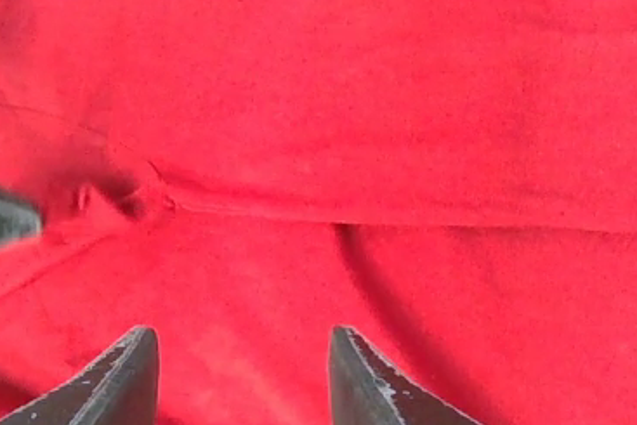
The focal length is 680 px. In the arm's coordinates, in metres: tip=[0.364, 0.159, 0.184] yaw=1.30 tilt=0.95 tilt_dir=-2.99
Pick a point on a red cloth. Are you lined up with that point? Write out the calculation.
Red cloth: pixel (519, 158)
Going straight down, the gripper lands at: (436, 280)
Error right in the image ≈ 0.033 m
Error up in the image ≈ 0.052 m
Image right, in the arm's axes = (cos(yaw), sin(yaw)) = (cos(1.30), sin(1.30)) = (0.267, 0.964)
Image up, in the arm's axes = (-sin(yaw), cos(yaw)) = (-0.964, 0.267)
Move = error right · image right + error up · image up = 0.033 · (0.267, 0.964) + 0.052 · (-0.964, 0.267) = (-0.041, 0.046) m
Goal = tip + move = (0.364, 0.159) + (-0.041, 0.046) = (0.323, 0.205) m
Distance to move = √((-0.041)² + 0.046²) = 0.062 m
Lined up (within 0.02 m)? 0.062 ≥ 0.02, so no
